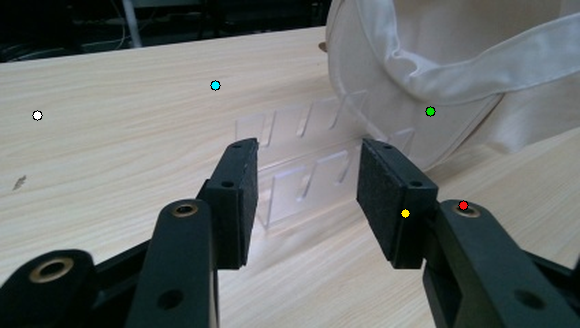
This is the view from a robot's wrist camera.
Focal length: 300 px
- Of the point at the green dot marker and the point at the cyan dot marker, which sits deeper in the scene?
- The point at the cyan dot marker lies farther out.
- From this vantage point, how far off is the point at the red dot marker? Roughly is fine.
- Close to 75 millimeters.
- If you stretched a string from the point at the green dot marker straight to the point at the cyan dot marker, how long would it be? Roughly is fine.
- Approximately 261 millimeters.
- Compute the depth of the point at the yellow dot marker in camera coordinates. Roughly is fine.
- Looks like 81 millimeters.
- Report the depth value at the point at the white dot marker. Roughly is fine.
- The camera is 304 millimeters from the point at the white dot marker.
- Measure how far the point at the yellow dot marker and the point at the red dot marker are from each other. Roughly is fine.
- Around 14 millimeters, point to point.
